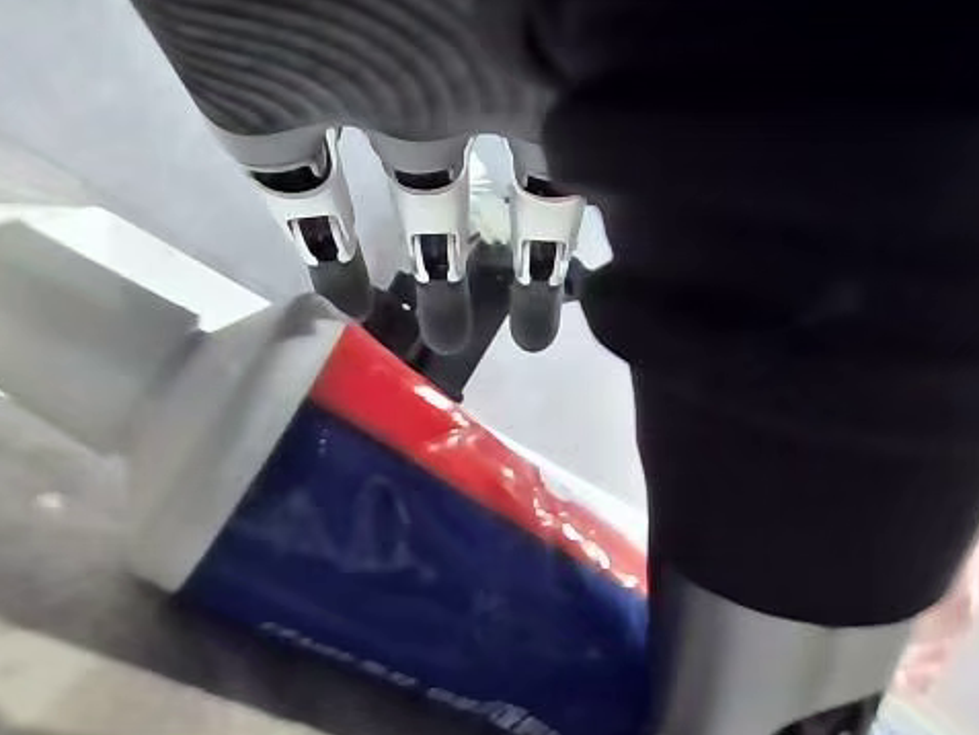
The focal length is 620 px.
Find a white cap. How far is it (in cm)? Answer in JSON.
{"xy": [64, 335], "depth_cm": 8.3}
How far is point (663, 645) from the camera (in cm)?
7.5
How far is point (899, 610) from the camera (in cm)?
6.2
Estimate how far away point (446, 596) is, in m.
0.082
